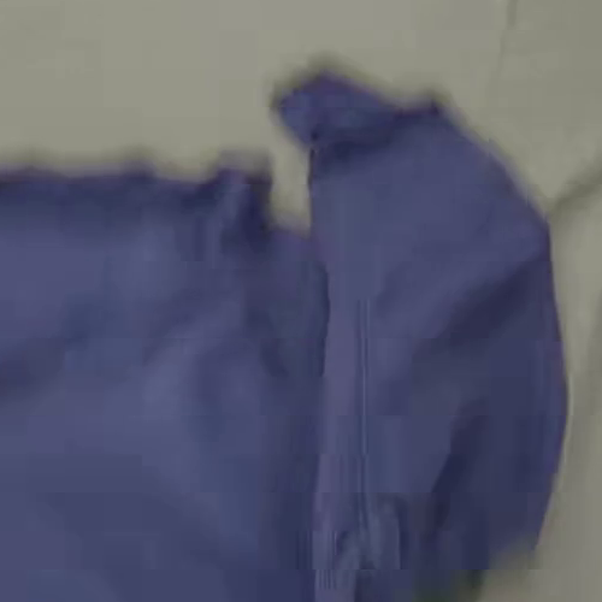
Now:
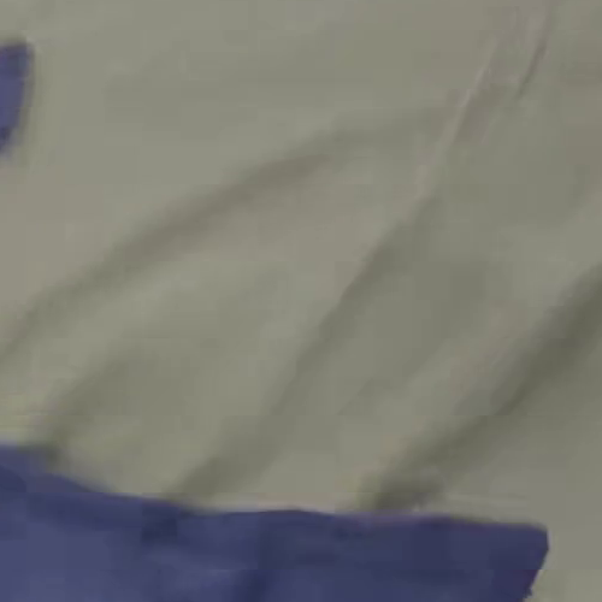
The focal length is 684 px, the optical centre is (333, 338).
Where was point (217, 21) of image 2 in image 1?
[259, 89]
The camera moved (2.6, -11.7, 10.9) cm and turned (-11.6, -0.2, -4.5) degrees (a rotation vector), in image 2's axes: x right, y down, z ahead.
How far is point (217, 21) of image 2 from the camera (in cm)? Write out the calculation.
Match in image 1: (259, 89)
Lens distortion: too large to triangulate
Estimated depth ≈ 33.3 cm
